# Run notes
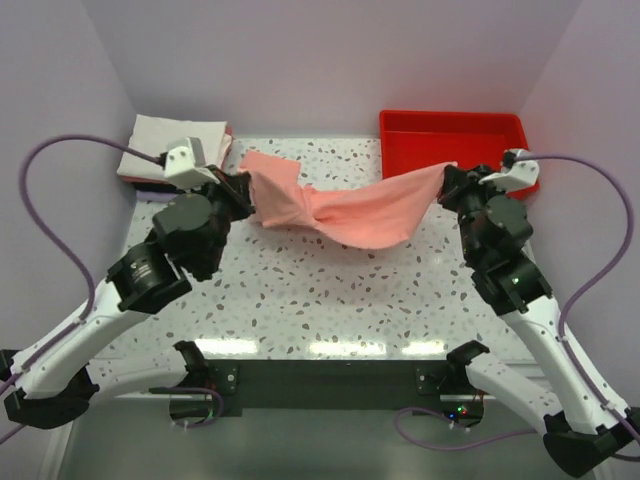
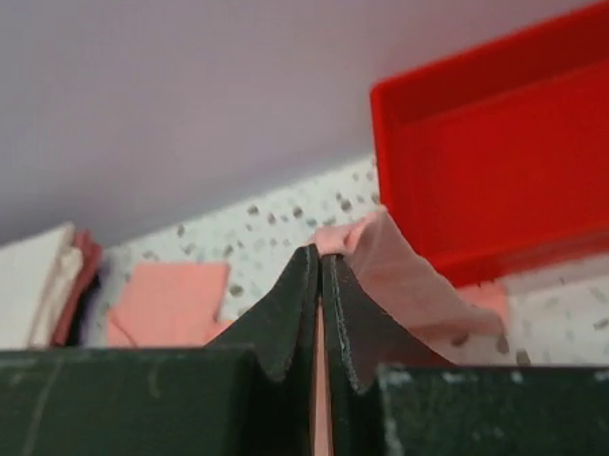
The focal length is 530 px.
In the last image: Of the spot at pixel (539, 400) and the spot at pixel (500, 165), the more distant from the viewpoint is the spot at pixel (500, 165).
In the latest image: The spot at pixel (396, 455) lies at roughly 3.4 cm from the camera.
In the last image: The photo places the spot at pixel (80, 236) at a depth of 78.3 cm.
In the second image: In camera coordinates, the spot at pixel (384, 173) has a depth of 57.0 cm.
